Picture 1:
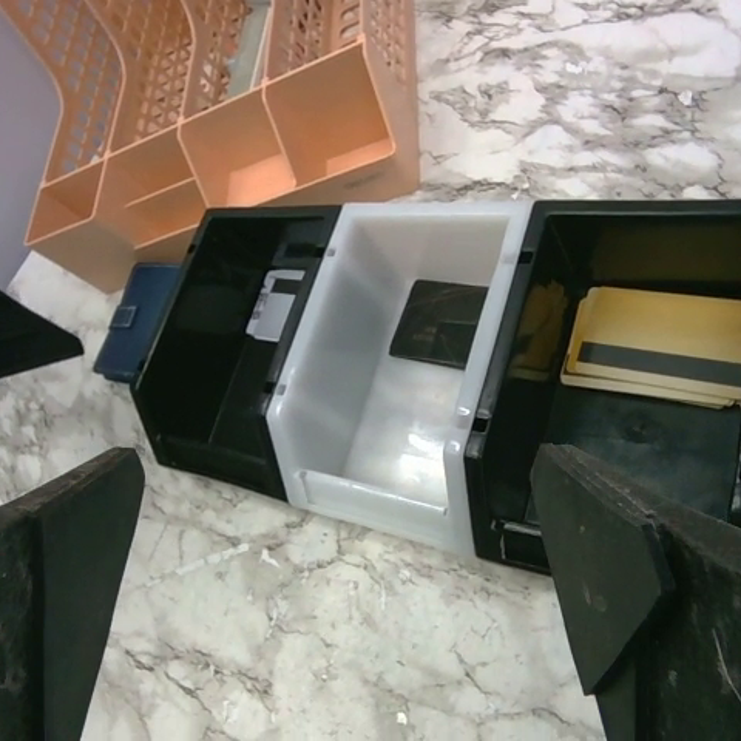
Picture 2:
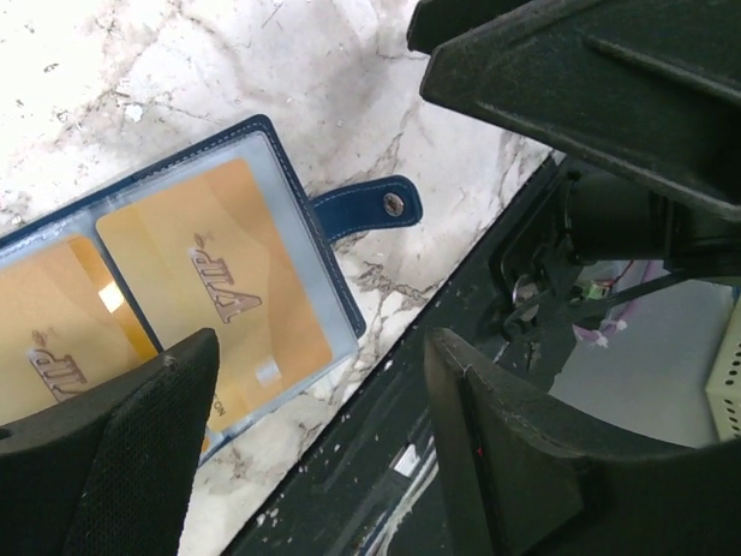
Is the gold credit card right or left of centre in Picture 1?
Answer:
right
